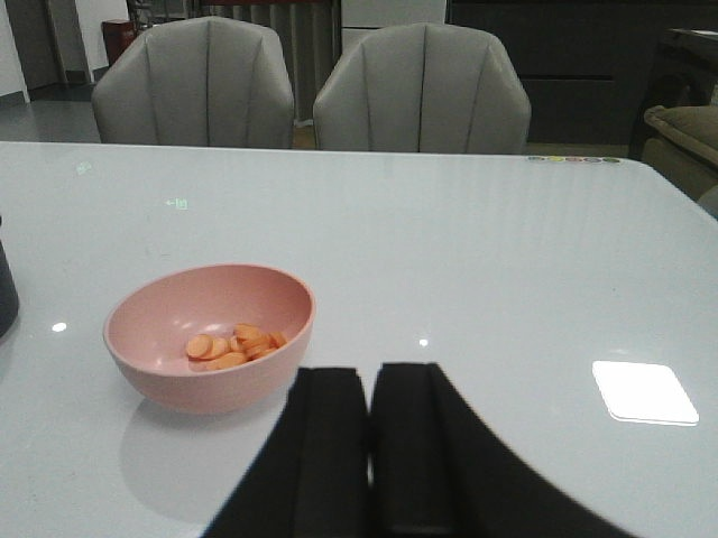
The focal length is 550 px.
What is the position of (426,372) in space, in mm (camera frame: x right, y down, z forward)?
(14, 23, 107)

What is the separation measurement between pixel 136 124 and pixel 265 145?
1.039 feet

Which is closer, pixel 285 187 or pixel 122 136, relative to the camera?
pixel 285 187

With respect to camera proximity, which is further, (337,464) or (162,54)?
(162,54)

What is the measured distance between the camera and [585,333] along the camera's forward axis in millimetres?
448

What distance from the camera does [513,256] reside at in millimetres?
570

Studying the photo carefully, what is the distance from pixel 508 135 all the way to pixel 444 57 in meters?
0.24

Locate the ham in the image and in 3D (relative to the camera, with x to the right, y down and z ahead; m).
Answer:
(232, 345), at (-0.091, 0.066, 0.410)

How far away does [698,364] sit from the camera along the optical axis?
0.41 metres

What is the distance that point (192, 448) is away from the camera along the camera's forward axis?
337 millimetres

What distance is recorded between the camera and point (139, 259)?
563 millimetres

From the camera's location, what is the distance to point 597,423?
1.178ft

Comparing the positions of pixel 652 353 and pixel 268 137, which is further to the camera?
pixel 268 137

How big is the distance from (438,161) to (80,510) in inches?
27.07

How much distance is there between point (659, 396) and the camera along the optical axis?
15.05 inches

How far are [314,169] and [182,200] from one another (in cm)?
20.6

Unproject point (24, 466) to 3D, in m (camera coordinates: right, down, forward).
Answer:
(-0.193, 0.123, 0.324)

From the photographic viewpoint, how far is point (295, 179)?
0.79 meters

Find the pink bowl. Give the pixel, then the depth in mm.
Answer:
[210,334], 419 mm
